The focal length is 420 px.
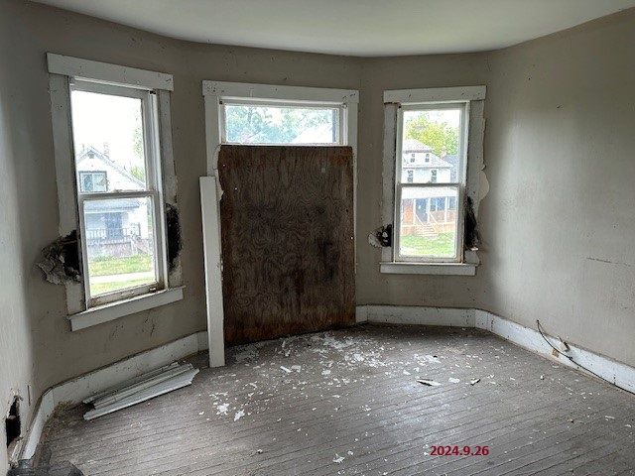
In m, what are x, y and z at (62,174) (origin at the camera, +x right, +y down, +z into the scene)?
(-1.56, -0.39, 2.58)

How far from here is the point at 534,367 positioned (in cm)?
316

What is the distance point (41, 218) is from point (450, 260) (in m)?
3.22

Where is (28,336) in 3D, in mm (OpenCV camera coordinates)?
(-1629, 556, 2391)

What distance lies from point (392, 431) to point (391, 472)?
339mm

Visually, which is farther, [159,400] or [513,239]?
[513,239]

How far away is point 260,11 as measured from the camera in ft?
8.51

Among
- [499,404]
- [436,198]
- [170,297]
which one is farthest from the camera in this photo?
[436,198]

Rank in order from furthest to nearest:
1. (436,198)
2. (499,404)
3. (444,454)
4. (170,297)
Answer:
(436,198)
(170,297)
(499,404)
(444,454)

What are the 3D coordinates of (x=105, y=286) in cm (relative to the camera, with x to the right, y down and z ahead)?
(-145, 33, 290)

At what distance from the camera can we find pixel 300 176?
143 inches

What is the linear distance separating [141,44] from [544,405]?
11.7 feet

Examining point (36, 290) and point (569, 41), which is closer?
point (36, 290)

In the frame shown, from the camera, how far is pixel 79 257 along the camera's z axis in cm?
268

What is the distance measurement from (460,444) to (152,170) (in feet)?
8.82

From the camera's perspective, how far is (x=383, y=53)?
11.8 feet

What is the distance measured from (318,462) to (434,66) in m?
3.19

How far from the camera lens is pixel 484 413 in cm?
256

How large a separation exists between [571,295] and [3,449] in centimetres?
349

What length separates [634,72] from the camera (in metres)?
2.64

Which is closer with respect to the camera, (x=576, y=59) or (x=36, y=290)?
(x=36, y=290)

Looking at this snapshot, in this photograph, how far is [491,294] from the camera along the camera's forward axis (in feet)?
12.6

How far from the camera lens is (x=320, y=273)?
150 inches
